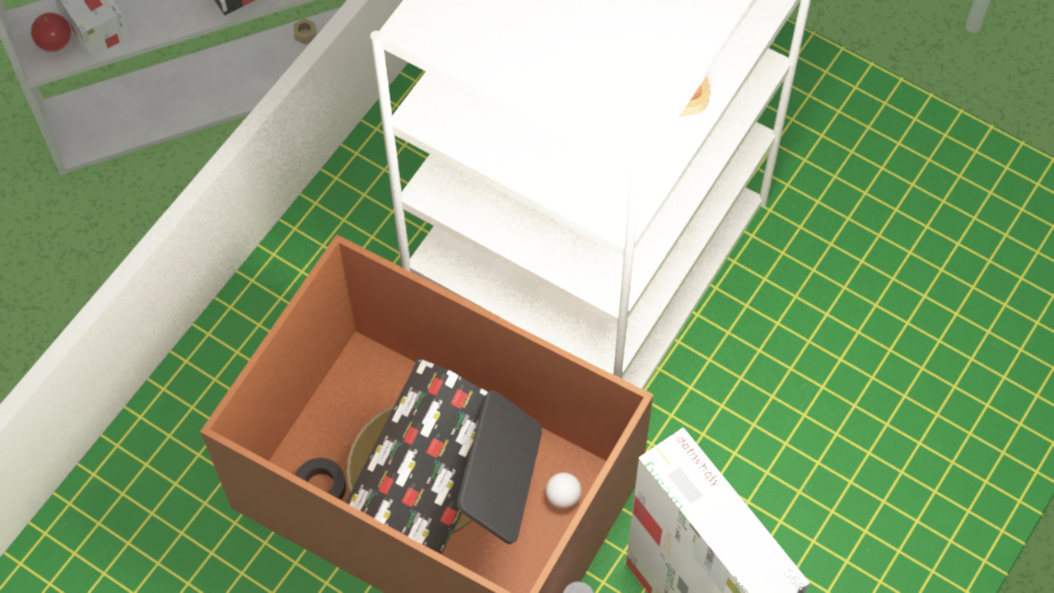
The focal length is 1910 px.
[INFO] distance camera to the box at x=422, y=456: 6 ft
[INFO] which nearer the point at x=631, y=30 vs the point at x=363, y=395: the point at x=631, y=30
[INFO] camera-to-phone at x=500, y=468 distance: 6 ft
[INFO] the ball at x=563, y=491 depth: 7 ft
